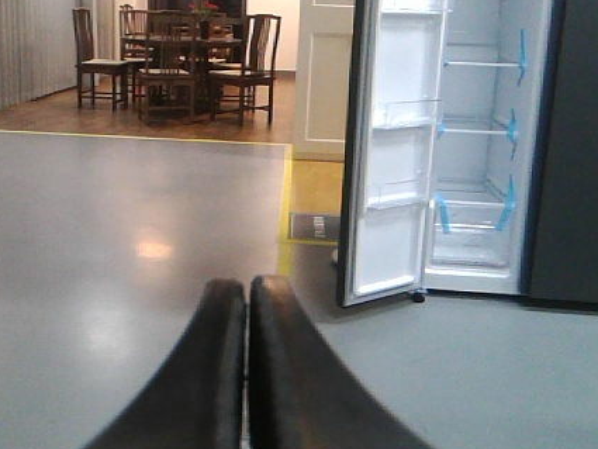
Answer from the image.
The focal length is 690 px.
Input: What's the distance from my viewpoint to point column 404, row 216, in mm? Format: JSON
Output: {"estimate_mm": 2456}
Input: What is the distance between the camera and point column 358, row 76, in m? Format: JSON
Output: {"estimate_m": 2.176}
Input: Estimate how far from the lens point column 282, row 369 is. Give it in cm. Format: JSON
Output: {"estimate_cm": 9.0}
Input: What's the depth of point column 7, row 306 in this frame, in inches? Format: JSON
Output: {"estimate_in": 93.1}
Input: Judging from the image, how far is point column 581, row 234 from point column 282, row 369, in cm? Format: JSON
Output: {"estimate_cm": 262.0}
